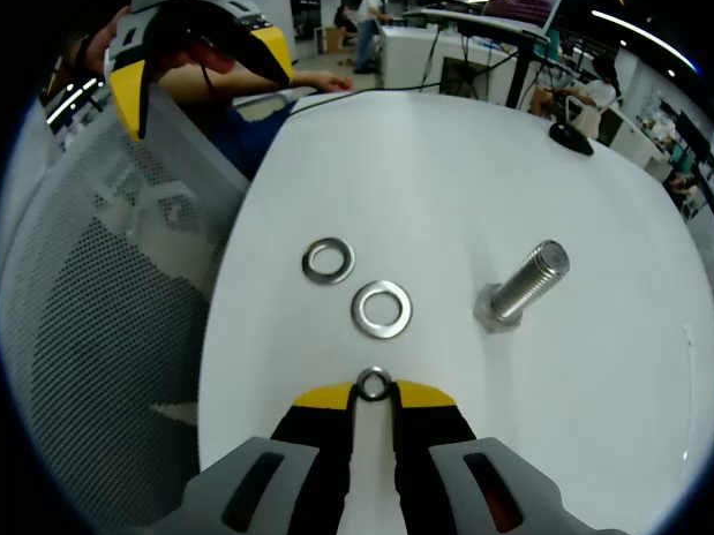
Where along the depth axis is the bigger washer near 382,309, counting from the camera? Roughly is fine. About 14 centimeters
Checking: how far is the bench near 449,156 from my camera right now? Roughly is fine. About 22 centimeters
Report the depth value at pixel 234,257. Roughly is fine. About 17 centimeters
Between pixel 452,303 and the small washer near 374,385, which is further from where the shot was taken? Pixel 452,303
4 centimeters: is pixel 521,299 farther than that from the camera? Yes
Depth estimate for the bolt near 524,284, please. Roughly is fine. About 10 centimeters
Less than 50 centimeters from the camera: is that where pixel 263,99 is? No
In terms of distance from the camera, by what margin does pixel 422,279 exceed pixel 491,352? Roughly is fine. About 3 centimeters
